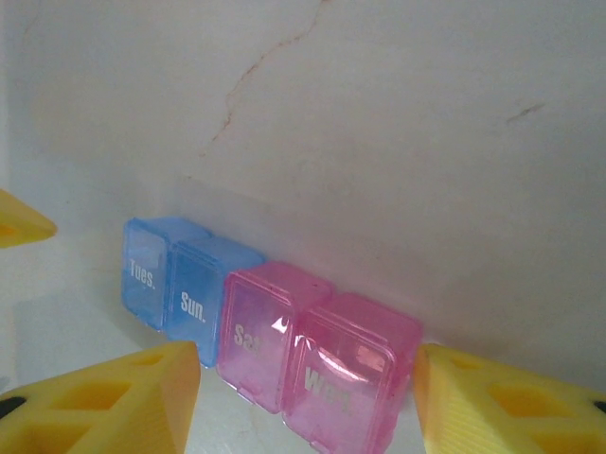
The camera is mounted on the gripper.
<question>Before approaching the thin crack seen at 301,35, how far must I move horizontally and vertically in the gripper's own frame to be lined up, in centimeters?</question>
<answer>Go 0.2 cm to the left and 7.4 cm up.</answer>
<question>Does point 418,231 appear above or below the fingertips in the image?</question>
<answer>Point 418,231 appears above the fingertips in the image.</answer>
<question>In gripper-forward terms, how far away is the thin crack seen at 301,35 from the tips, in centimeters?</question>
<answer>About 5.9 cm, forward only.</answer>
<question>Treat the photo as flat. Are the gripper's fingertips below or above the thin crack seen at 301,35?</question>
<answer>In the photo, the gripper's fingertips are below the thin crack seen at 301,35.</answer>
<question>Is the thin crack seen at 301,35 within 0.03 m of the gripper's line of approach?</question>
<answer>Nope</answer>
